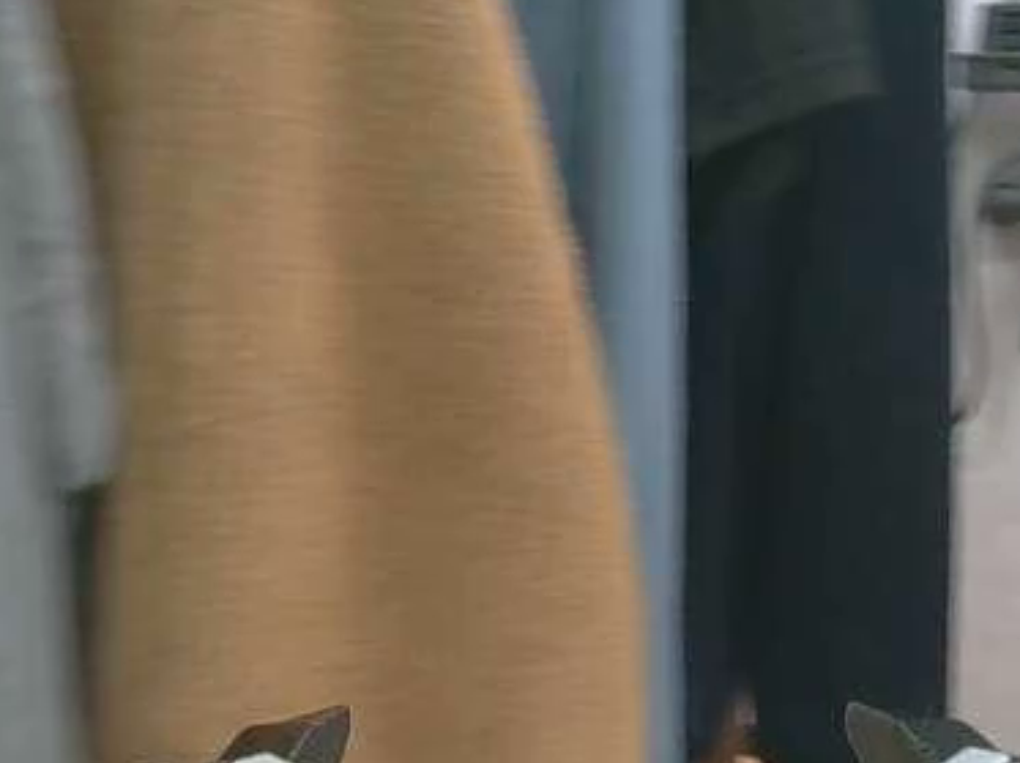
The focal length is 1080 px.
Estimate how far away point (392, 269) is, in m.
0.258
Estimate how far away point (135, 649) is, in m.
0.253
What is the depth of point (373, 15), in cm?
24.1
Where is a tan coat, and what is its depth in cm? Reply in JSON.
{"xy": [367, 507], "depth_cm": 27.3}
